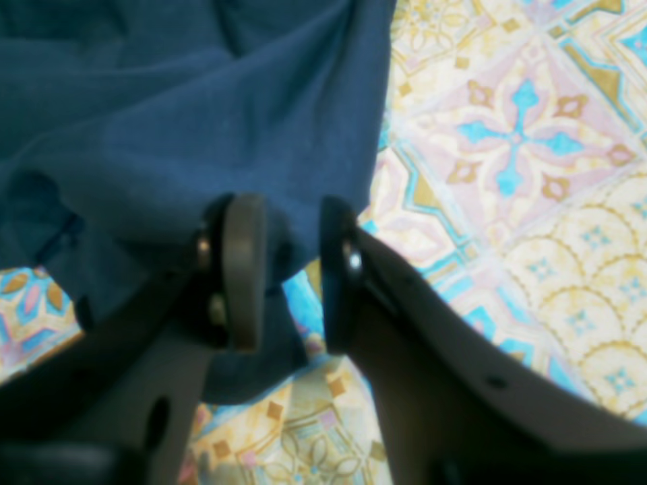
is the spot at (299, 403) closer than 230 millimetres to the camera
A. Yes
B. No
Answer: A. Yes
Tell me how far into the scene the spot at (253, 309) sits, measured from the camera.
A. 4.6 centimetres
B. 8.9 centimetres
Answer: B. 8.9 centimetres
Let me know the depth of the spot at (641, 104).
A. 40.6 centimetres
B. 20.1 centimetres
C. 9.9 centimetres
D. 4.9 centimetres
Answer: B. 20.1 centimetres
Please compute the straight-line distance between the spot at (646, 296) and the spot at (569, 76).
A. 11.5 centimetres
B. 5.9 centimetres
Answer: A. 11.5 centimetres
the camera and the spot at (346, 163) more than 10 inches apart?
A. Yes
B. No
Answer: B. No
